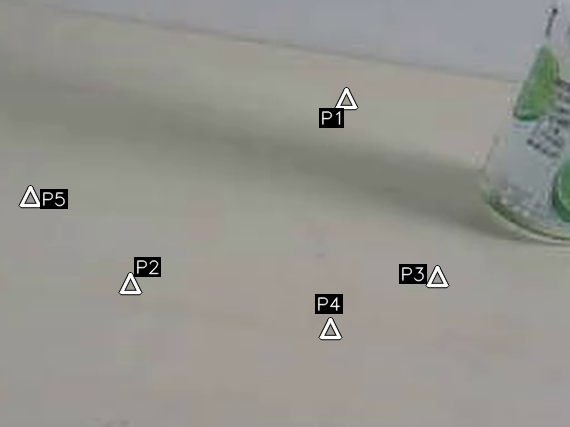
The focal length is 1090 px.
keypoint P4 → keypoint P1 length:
22.0 centimetres.
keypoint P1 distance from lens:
63.4 centimetres.
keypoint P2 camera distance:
44.7 centimetres.
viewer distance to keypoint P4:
44.6 centimetres.
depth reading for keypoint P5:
48.8 centimetres.
